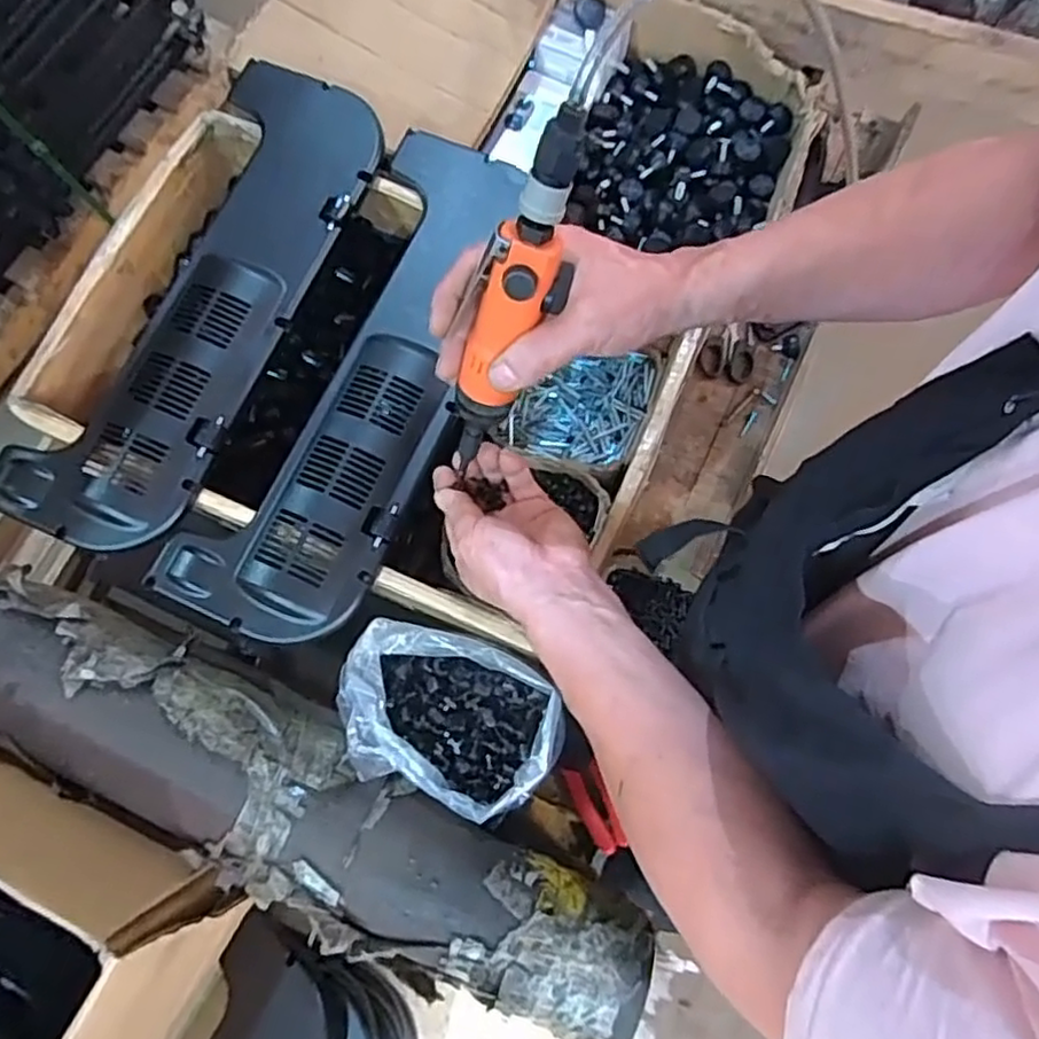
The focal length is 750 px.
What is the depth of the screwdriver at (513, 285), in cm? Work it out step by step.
Edges: (565, 101), (465, 469)
Real span parallel to the image plane: about 23.1 cm
Span in the image = sqrt((565 - 465)^2 + (469 - 101)^2) = 381 px
Distance from the camera = focal length * real span / span in the image = 750 * 23.1 / 381 = 45.5 cm
